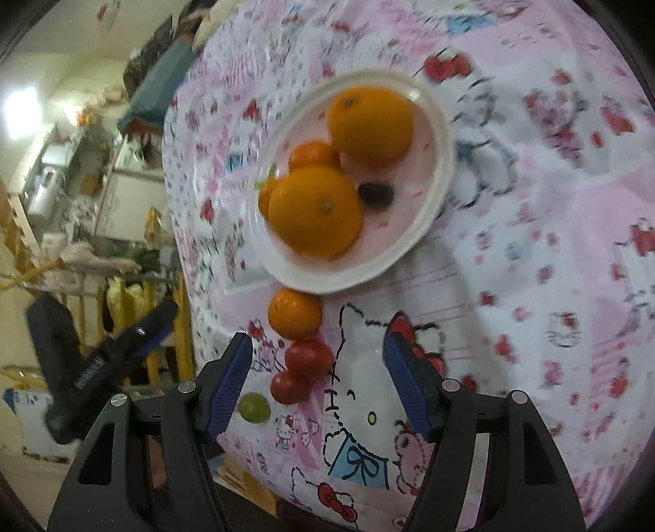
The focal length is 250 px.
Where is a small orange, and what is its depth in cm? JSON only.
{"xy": [294, 314], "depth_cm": 18.4}
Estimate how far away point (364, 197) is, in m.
0.17
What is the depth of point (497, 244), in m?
0.11
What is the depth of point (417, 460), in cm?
11.4
